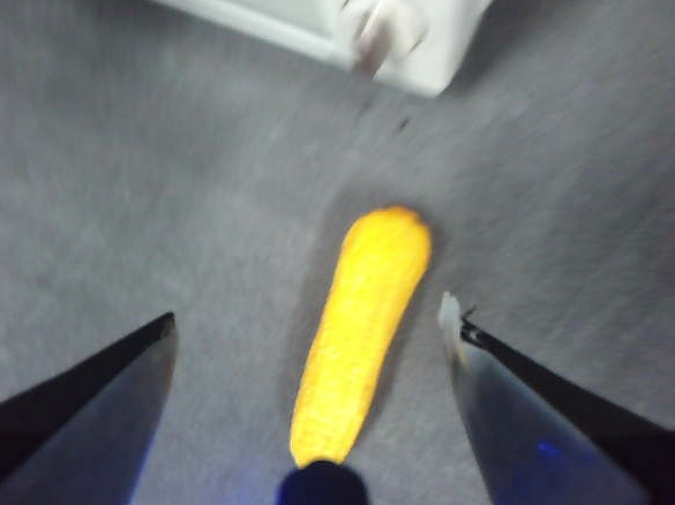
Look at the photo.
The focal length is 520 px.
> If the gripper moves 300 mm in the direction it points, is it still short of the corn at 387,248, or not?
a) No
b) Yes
a
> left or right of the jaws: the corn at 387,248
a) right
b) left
a
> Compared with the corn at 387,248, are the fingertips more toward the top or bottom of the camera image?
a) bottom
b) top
a
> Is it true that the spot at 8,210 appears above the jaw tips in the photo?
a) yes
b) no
a
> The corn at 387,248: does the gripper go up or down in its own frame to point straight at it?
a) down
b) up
a
